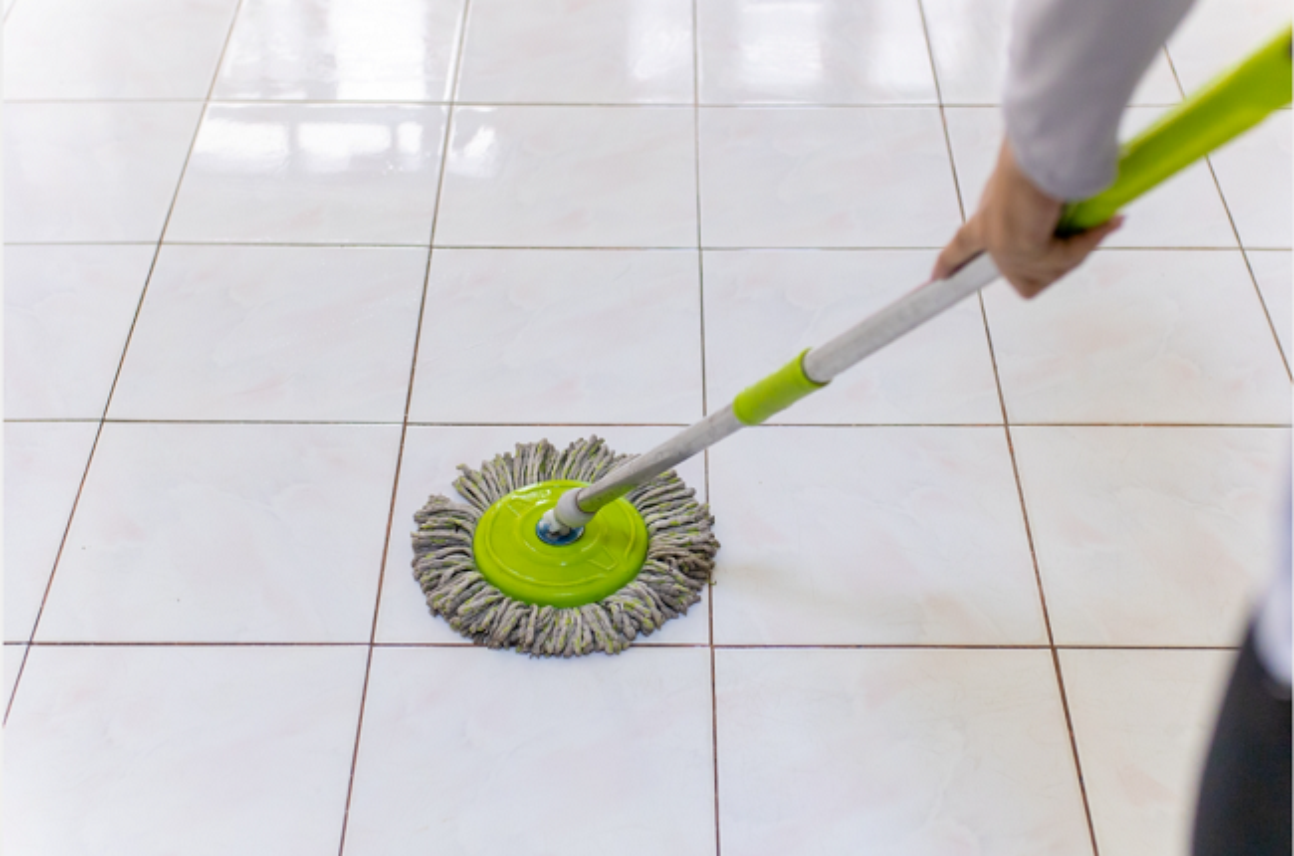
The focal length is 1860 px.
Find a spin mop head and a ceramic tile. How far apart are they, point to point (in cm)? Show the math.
Spin mop head: at (560, 578), depth ≈ 181.5 cm
Ceramic tile: at (227, 536), depth ≈ 189.1 cm
Difference across the image ≈ 34.3 cm
Depth difference = 189.1 - 181.5 = 7.6 cm
Distance = √(difference across the image² + depth difference²) = √(34.3² + 7.6²) = 35.1 cm
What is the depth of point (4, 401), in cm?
203.0
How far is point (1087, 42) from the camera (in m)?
1.093
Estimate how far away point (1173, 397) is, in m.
2.030
